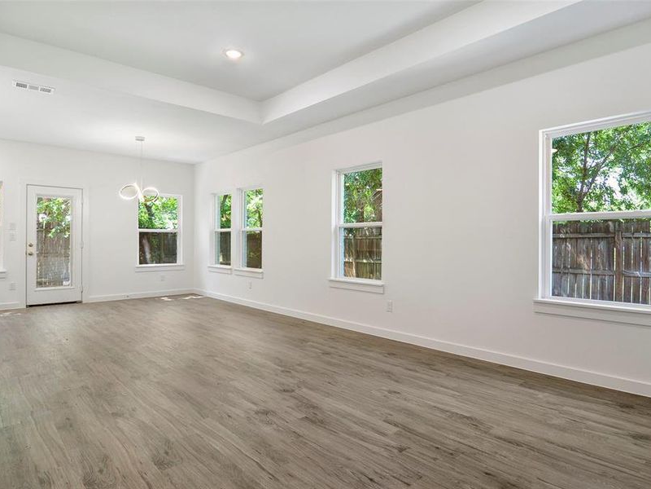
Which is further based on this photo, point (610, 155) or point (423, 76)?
point (423, 76)

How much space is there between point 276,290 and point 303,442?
4.22 metres

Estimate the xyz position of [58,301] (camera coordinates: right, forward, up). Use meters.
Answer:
(-4.72, 7.21, -1.00)

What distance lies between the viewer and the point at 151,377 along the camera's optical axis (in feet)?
11.1

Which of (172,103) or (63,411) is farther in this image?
(172,103)

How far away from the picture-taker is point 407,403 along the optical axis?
2.79 meters

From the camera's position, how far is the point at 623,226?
10.1ft

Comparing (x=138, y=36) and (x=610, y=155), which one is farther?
(x=138, y=36)

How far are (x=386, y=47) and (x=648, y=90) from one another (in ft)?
7.29

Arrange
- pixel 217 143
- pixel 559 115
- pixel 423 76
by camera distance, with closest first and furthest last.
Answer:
pixel 559 115 < pixel 423 76 < pixel 217 143

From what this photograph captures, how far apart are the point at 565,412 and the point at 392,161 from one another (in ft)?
10.0

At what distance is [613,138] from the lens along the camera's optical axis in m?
3.14

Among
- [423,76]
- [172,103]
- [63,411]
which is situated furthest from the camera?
[172,103]

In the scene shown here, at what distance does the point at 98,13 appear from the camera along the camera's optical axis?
341cm

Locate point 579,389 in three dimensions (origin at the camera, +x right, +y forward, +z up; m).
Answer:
(1.98, 3.02, -1.13)

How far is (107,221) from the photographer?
771 cm

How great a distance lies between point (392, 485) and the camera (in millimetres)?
1853

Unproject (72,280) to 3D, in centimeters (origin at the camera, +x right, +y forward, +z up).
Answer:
(-457, 738, -66)

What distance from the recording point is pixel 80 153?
744 centimetres

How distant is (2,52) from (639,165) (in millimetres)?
5601

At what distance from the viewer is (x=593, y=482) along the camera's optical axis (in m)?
1.85

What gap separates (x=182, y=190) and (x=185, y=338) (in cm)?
474

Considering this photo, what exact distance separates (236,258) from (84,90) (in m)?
3.72
